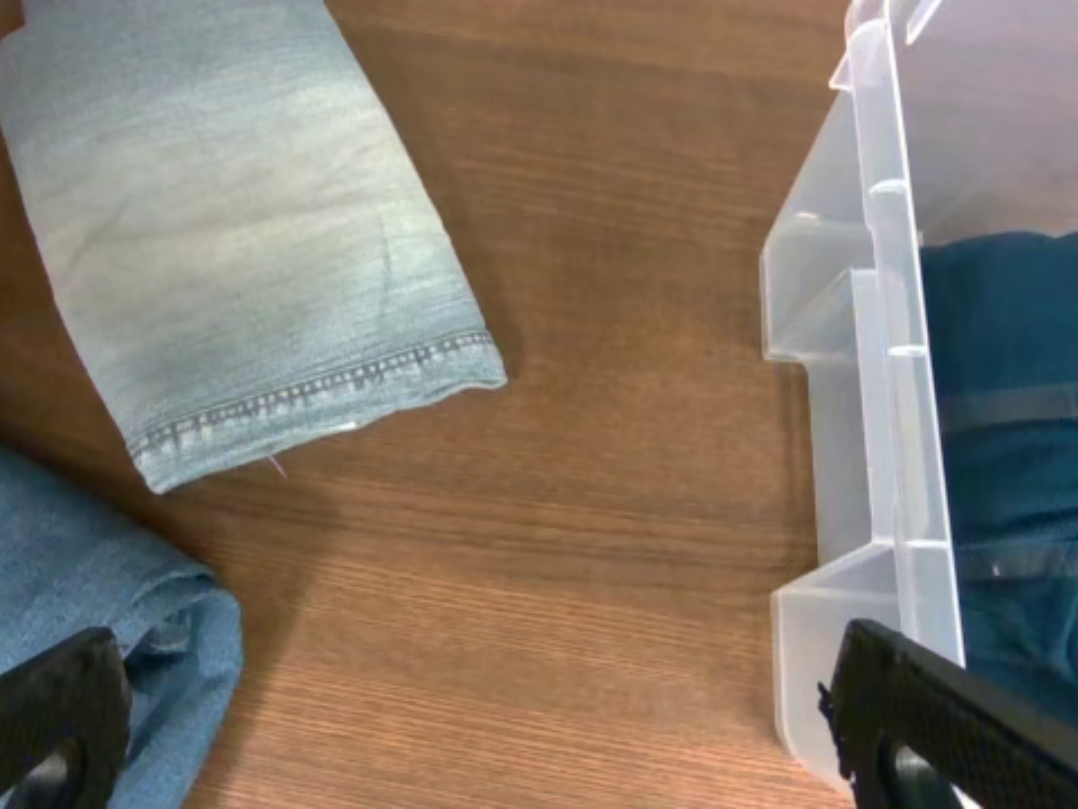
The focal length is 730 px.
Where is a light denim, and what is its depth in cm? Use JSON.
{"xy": [272, 317], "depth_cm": 29.3}
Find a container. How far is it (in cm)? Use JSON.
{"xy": [1016, 115], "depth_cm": 27.8}
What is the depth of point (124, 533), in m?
0.260
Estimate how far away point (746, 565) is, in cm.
30.4
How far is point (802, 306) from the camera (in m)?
0.292
